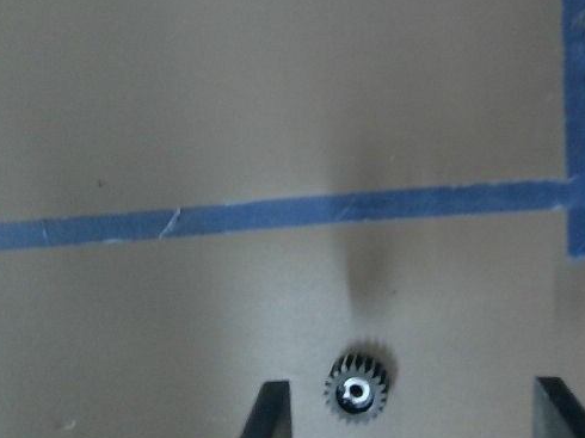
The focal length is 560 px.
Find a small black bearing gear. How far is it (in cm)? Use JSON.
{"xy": [357, 382], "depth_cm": 19.4}
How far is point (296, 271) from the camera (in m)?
0.193
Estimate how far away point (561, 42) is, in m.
0.175
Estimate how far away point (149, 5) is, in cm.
18.5
